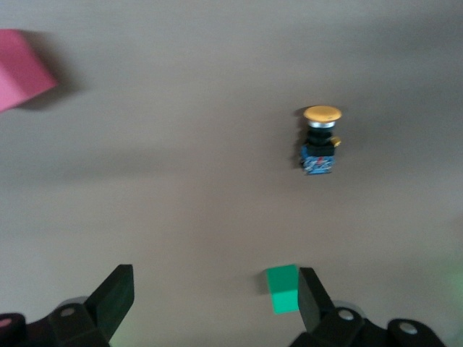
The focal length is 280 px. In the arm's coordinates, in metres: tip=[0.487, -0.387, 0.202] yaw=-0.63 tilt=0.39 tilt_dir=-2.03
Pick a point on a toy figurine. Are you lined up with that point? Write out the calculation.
Toy figurine: pixel (317, 151)
Spot straight below the gripper: (212, 149)
Gap right in the image ≈ 0.123 m
Gap up in the image ≈ 0.003 m
Image right, in the arm's axes = (cos(yaw), sin(yaw)) = (cos(-0.63), sin(-0.63)) = (0.808, -0.589)
Image up, in the arm's axes = (-sin(yaw), cos(yaw)) = (0.589, 0.808)
Move = gap right * image right + gap up * image up = 0.123 * (0.808, -0.589) + 0.003 * (0.589, 0.808) = (0.101, -0.070) m
Target = tip + move = (0.487, -0.387) + (0.101, -0.070) = (0.588, -0.457) m
Distance to move = sqrt(0.101^2 + (-0.070)^2) = 0.123 m
Lined up (within 0.02 m)? 0.123 >= 0.02, so no
